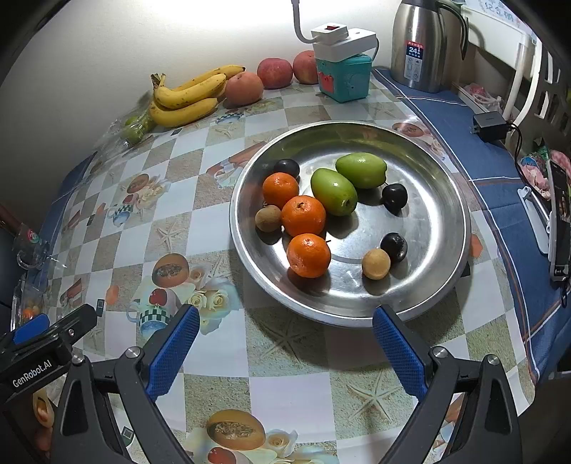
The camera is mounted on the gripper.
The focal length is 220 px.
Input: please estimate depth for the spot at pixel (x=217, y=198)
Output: 25.1 centimetres
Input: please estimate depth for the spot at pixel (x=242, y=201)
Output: 20.5 centimetres
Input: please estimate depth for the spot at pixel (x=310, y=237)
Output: 17.1 centimetres
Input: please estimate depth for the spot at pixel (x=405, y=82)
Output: 32.7 centimetres
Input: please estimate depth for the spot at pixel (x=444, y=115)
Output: 27.1 centimetres
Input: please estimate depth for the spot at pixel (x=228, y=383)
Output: 15.8 centimetres
